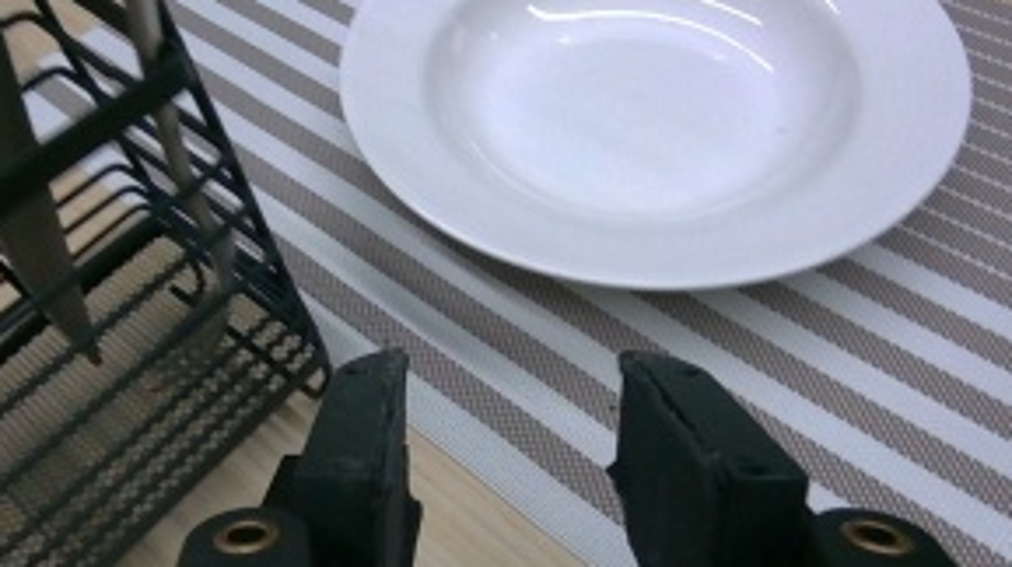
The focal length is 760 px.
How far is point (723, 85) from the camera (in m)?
0.289
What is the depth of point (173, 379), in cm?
25.0
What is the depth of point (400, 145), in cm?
25.3
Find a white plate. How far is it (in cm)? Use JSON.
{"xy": [663, 113], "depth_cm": 28.4}
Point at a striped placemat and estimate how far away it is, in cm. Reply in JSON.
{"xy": [961, 369], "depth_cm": 22.9}
